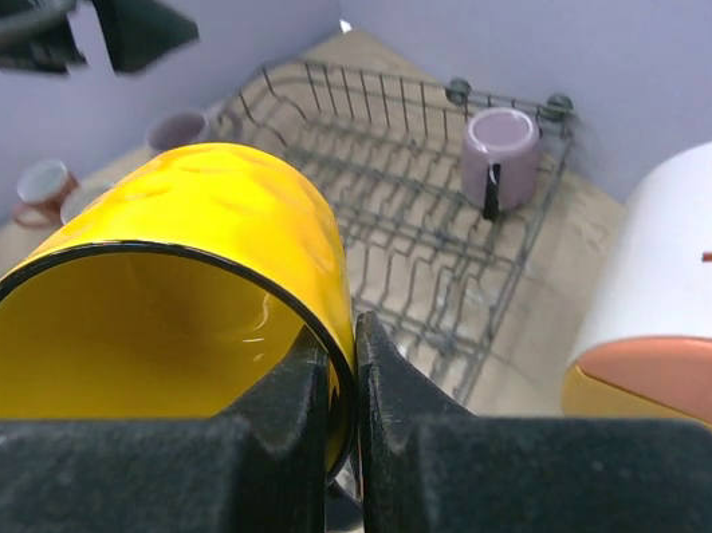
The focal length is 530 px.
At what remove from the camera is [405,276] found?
2.003ft

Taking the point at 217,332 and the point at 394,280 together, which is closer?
the point at 217,332

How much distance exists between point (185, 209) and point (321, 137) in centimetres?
68.3

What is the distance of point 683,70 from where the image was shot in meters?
0.464

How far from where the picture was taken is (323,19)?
92.8 centimetres

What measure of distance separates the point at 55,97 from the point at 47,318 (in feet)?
2.519

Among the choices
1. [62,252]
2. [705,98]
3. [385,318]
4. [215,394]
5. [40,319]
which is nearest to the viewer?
[62,252]

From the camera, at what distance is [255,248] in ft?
0.347

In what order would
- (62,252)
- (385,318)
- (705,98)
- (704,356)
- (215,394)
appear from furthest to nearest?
(385,318) > (705,98) > (704,356) > (215,394) > (62,252)

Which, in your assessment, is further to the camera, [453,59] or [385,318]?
[453,59]

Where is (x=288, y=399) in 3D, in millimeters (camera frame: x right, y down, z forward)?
(-11, 22, 85)

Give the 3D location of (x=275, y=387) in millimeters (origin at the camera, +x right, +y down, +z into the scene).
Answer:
(-14, 21, 90)

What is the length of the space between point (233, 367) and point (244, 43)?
32.41 inches

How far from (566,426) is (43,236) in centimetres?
86.9

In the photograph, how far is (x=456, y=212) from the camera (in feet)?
2.120

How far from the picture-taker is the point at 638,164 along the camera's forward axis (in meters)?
0.563

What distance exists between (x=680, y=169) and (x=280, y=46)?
72.5 centimetres

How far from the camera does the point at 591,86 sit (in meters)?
0.559

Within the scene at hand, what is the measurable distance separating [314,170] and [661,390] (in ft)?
1.725

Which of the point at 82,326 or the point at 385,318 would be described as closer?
the point at 82,326

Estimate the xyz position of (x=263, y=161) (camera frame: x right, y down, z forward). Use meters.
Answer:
(-0.026, -0.030, 0.149)

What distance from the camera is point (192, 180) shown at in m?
0.124

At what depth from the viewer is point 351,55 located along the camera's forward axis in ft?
2.857
